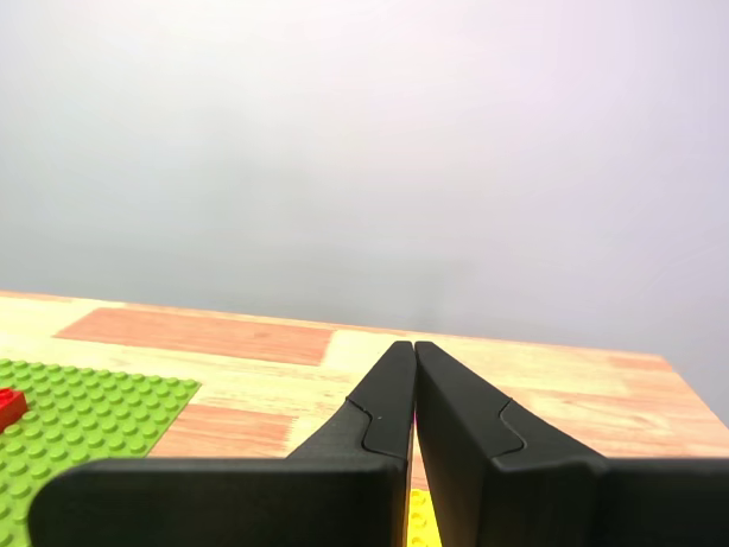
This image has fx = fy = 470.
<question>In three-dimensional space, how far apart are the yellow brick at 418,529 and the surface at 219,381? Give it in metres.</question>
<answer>0.228 metres</answer>
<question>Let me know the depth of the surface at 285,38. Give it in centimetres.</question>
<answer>88.9 centimetres</answer>
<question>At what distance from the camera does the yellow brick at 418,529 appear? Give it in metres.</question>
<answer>0.285 metres</answer>
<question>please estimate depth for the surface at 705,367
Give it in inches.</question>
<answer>39.3 inches</answer>
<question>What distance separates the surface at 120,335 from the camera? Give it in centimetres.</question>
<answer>50.0 centimetres</answer>
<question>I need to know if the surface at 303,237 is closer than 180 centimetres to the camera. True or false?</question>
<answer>true</answer>
